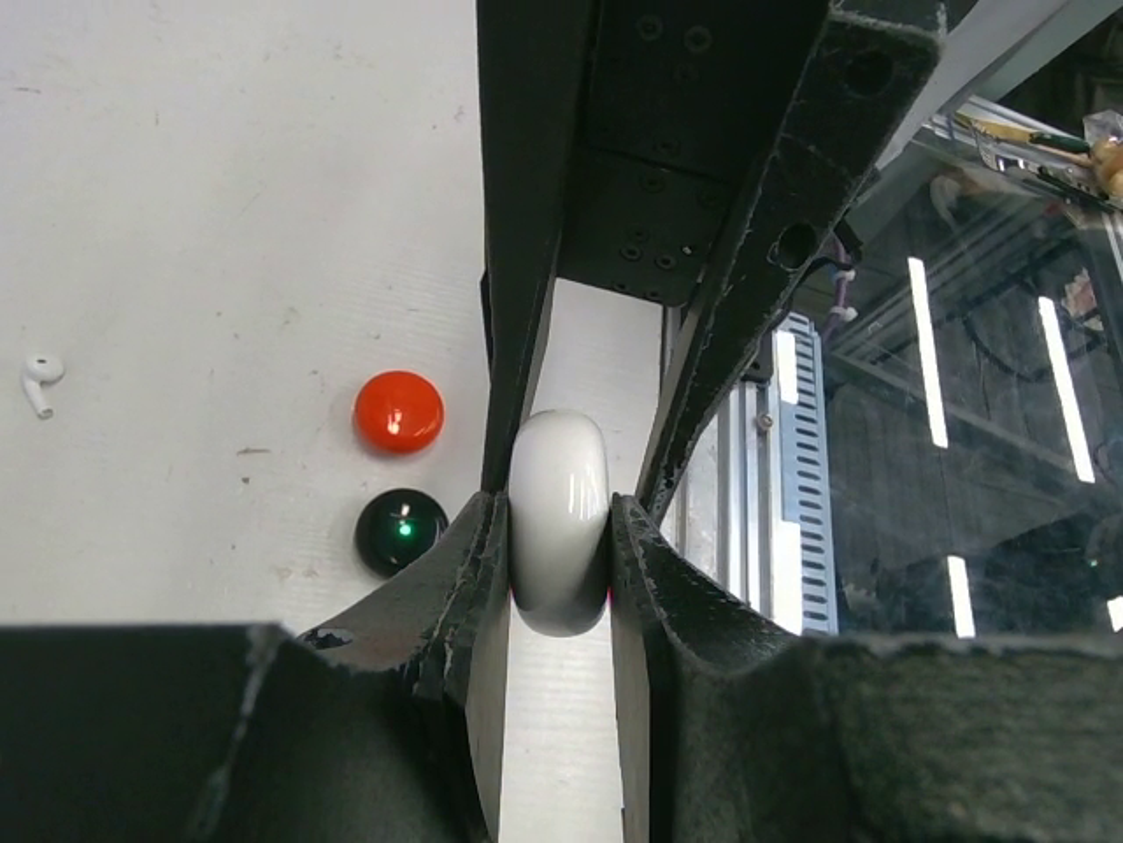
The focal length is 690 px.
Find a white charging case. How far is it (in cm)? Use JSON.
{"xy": [562, 520], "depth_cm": 13.1}
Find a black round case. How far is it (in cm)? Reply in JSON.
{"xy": [400, 533], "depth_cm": 35.3}
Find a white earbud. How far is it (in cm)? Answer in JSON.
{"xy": [41, 376], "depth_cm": 34.2}
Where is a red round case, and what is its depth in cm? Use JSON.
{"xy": [399, 411], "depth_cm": 37.9}
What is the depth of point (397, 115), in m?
0.48
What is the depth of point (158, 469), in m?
0.35
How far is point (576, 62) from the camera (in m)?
0.13
